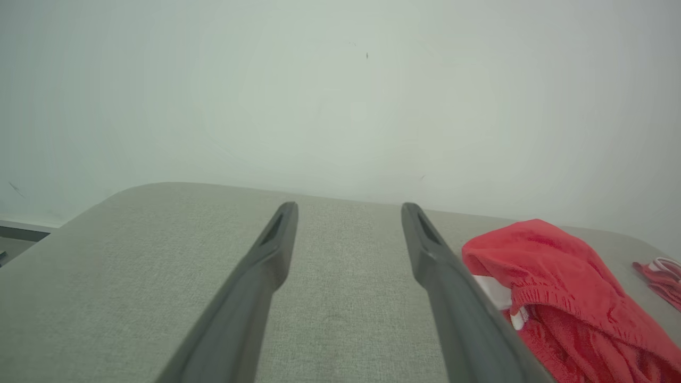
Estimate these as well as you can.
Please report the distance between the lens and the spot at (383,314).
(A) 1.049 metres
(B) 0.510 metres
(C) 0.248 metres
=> C
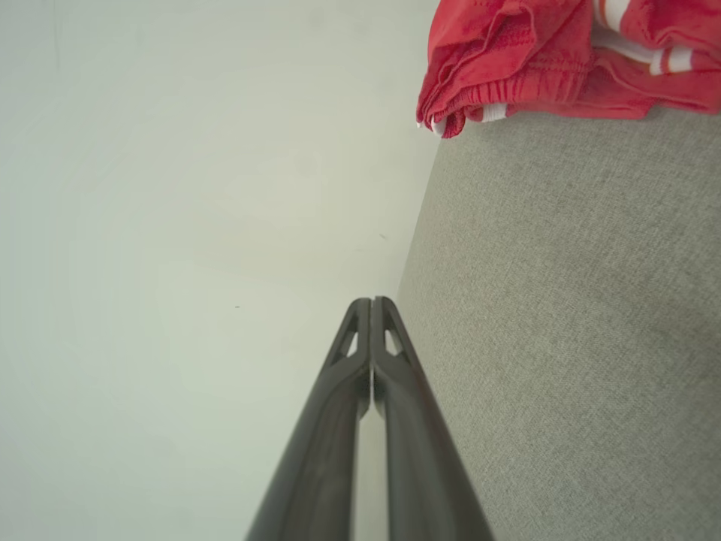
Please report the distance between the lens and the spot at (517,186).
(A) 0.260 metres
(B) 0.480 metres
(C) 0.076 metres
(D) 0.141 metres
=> A
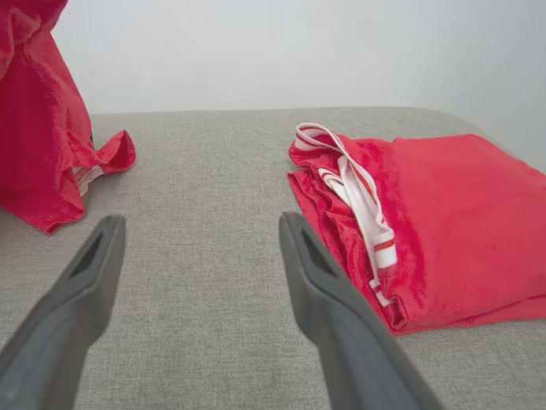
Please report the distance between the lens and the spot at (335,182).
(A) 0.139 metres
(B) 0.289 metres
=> B
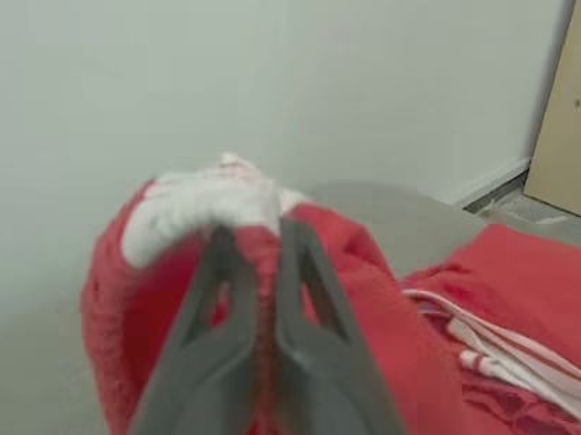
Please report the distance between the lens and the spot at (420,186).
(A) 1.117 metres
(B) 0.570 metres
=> A
